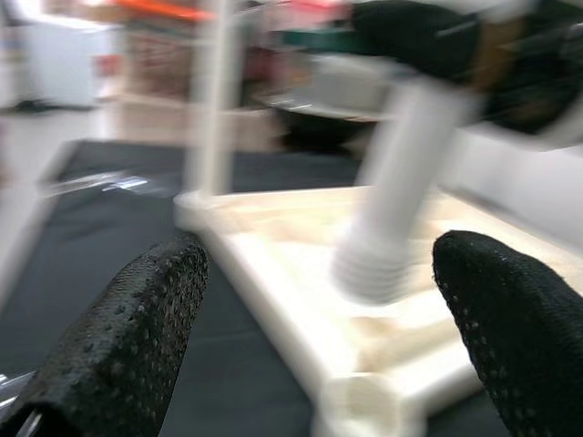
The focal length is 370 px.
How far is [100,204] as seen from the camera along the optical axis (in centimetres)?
42.5

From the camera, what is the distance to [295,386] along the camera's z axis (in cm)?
24.9

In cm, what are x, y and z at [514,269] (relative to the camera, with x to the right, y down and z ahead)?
(4.3, 1.0, 7.3)

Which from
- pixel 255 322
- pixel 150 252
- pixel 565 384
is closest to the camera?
pixel 565 384

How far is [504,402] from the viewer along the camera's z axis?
7.1cm

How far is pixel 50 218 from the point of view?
15.14 inches

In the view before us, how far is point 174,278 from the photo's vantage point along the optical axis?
78 millimetres

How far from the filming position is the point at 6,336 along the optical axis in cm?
24.9

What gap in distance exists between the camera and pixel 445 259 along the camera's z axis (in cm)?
9.5

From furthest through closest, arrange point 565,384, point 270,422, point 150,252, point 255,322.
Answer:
point 255,322, point 270,422, point 150,252, point 565,384

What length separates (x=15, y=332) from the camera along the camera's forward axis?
0.25 meters

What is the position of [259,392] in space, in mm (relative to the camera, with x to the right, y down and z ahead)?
(-24, 116, 241)

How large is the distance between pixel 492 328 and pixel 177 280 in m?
0.07

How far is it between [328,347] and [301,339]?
0.03 m

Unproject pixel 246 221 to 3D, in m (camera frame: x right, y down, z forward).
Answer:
(-0.049, 0.005, 0.370)

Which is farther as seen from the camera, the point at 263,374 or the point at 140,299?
the point at 263,374

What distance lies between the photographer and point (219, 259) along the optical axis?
1.196 ft

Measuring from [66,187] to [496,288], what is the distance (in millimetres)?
494

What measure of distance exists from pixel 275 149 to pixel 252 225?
0.42 m

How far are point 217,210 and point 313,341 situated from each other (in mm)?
170

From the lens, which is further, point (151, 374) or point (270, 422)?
point (270, 422)

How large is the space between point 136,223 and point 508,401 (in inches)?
15.57

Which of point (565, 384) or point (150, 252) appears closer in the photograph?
point (565, 384)
